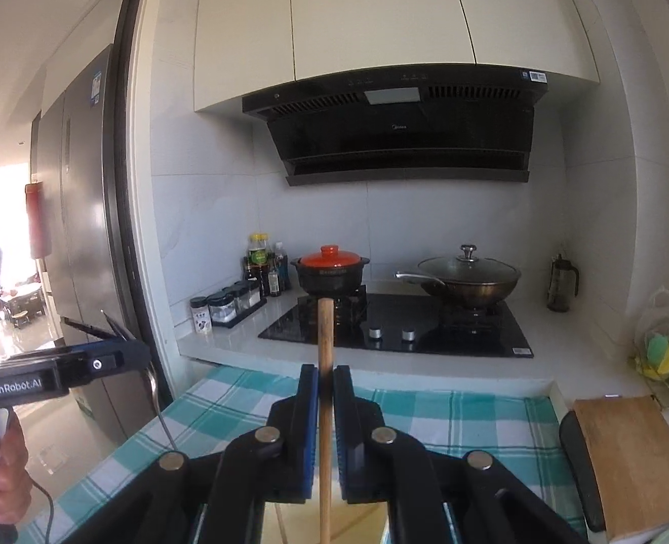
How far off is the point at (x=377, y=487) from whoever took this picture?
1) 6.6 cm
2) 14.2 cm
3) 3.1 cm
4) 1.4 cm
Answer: 1
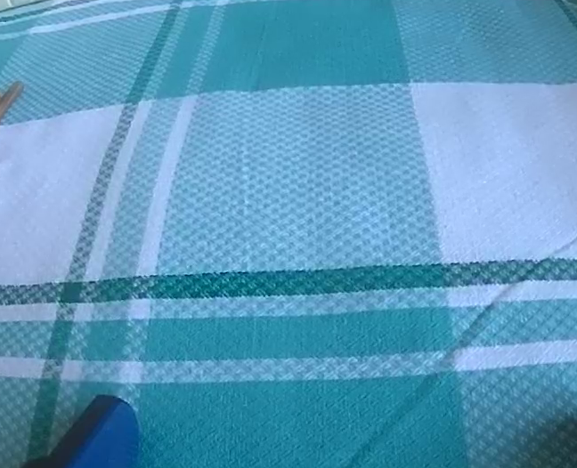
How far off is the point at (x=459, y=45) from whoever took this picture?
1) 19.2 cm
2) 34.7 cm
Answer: 1
